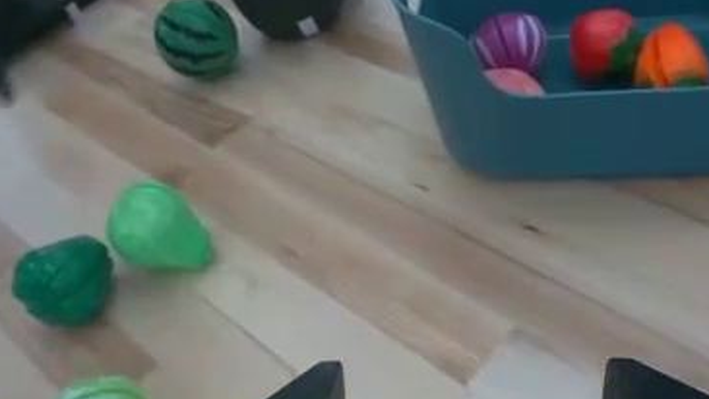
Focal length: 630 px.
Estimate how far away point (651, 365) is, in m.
0.305
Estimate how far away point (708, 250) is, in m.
0.338
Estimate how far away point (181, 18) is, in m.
0.462
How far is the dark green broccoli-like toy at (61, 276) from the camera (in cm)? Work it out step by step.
Real size ≈ 4.7 cm
Edges: (61, 241), (61, 324)
Apparent size = 324 - 241 = 83 px
Distance = focal length · real size / apparent size = 630 · 4.7 / 83 = 35.7 cm
